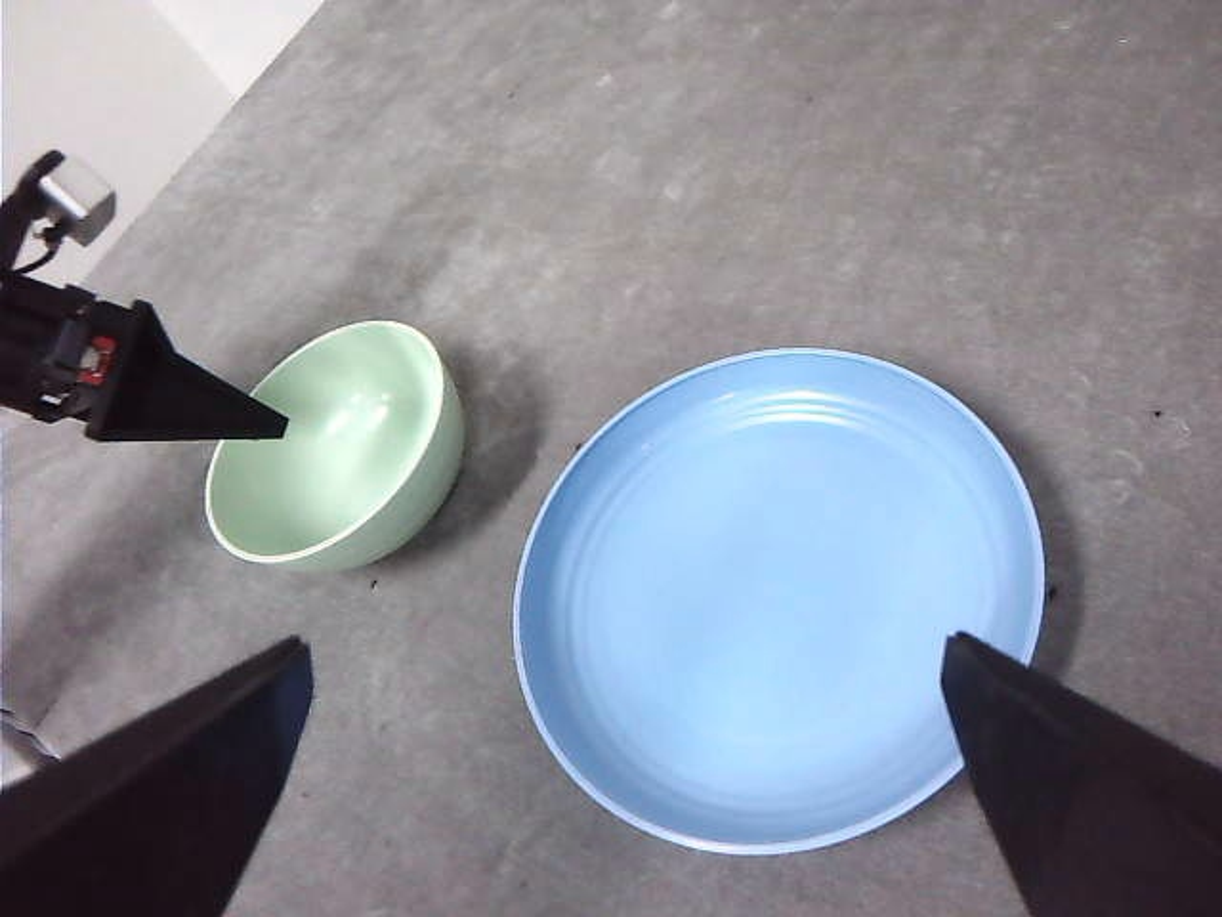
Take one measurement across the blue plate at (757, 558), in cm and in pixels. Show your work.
Physical size ≈ 19.6 cm
Opposite edges: (632, 824), (916, 375)
Size in pixels = √((916 − 632)² + (824 − 375)²) = 531 px
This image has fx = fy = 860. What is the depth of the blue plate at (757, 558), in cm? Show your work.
Depth = focal length × physical size ÷ size in pixels = 860 × 19.6 ÷ 531 = 31.7 cm
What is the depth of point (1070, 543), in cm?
30.5
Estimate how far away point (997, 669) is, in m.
0.107
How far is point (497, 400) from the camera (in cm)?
45.5
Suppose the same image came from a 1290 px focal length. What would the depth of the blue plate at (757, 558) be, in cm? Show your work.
Depth = focal length × physical size ÷ size in pixels = 1290 × 19.6 ÷ 531 = 47.6 cm
